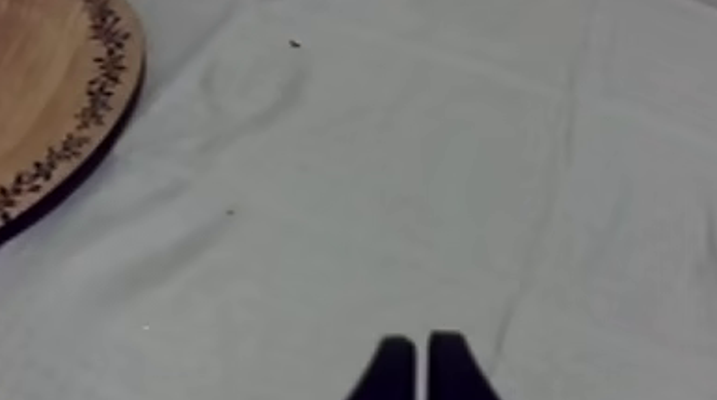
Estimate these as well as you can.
Q: So how far away from us is the tabletop at (x=587, y=175) in this picture? Roughly is fine. Spell it out.
A: three hundred eighty-three millimetres
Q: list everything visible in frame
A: Part of a round wooden board or tray with a dark leaf pattern, a pale cloth, a few tiny specks, and two dark gripper fingertips.
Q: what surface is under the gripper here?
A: A pale whitish-grey cloth with some creases and wrinkles.
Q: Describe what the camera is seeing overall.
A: The view looks down on a wrinkled pale cloth that fills most of the frame. A round wooden piece with a dark leafy border pokes in at the upper left, and a few tiny specks are scattered on the fabric. Two dark gripper fingers show at the bottom, close together with nothing visible between them.
